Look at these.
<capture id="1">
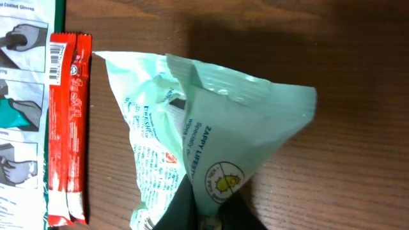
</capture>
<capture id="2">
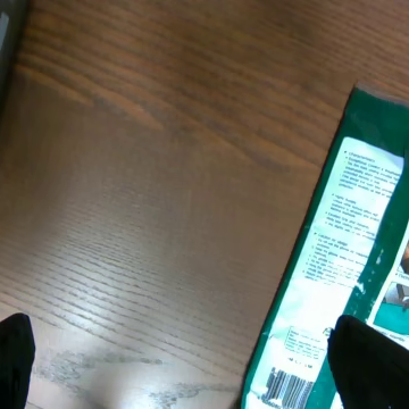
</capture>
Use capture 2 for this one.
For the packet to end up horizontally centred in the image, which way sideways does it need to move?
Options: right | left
left
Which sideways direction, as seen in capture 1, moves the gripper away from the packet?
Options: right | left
right
